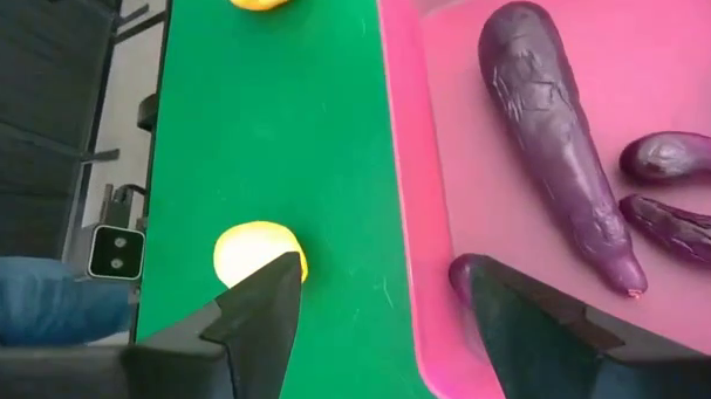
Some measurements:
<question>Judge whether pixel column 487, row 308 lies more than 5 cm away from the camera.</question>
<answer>Yes.</answer>
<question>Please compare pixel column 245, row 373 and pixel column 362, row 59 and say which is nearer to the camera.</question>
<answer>pixel column 245, row 373</answer>
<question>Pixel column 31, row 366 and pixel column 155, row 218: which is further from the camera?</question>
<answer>pixel column 155, row 218</answer>
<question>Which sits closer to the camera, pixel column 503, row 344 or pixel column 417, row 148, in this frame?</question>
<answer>pixel column 503, row 344</answer>
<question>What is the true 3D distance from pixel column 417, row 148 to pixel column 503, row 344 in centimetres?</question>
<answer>13.6</answer>
